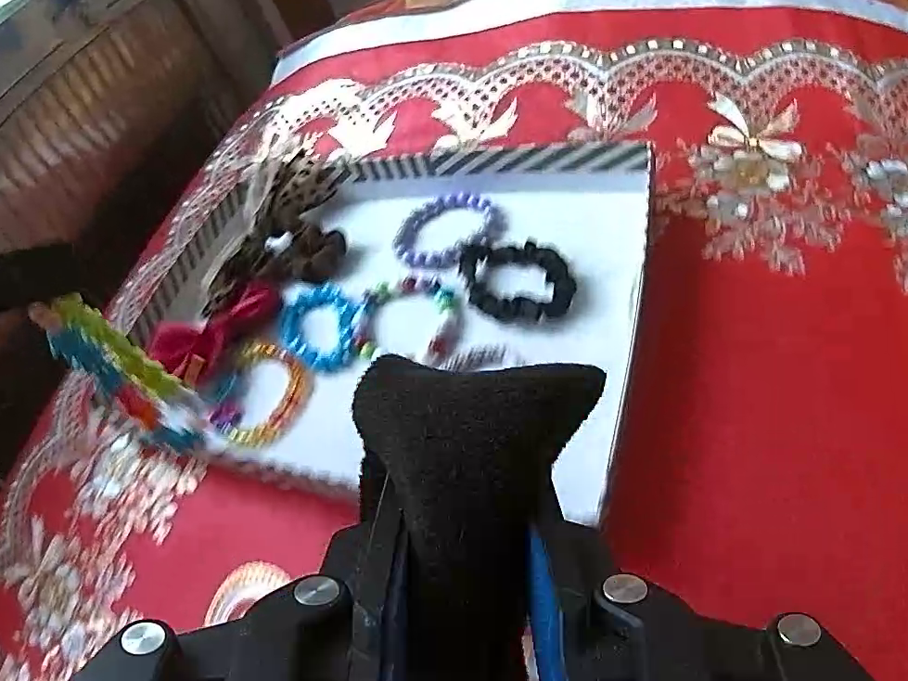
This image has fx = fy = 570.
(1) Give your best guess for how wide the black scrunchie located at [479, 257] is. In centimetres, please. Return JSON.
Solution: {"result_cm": 6.0}
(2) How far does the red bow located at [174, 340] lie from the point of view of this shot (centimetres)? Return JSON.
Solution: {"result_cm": 35.1}
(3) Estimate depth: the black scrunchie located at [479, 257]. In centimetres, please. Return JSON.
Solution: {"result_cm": 32.9}
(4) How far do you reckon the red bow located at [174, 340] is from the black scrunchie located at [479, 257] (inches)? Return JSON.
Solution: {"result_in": 8.2}
